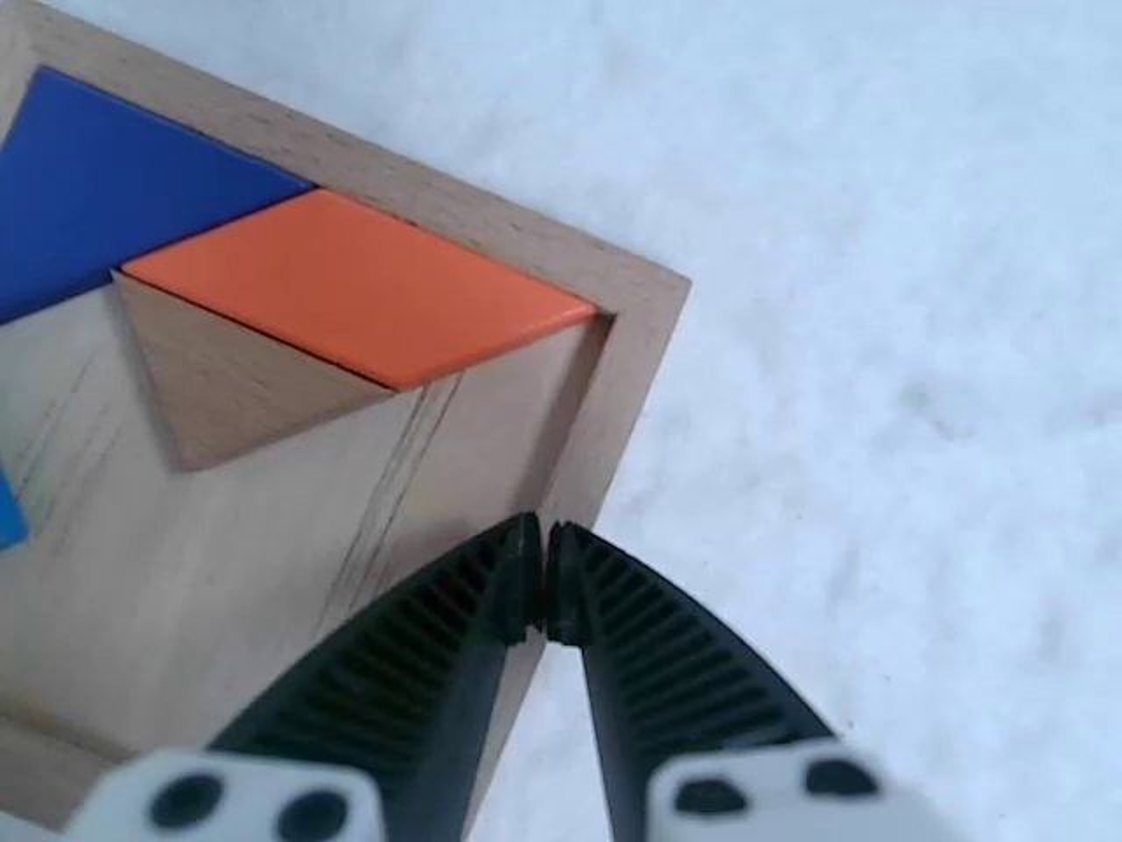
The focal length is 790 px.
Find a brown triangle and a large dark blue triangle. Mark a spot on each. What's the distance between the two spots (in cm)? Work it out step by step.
Brown triangle: at (235, 390), depth: about 12.5 cm
Large dark blue triangle: at (107, 183), depth: about 12.3 cm
Gap in the image plane: about 3.8 cm
Depth gap = 12.5 - 12.3 = 0.2 cm
Straight-line distance = sqrt(gap in the image plane^2 + depth gap^2) = sqrt(3.8^2 + 0.2^2) = 3.8 cm
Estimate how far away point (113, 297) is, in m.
0.129
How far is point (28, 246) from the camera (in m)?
0.123
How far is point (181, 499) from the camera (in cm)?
12.9
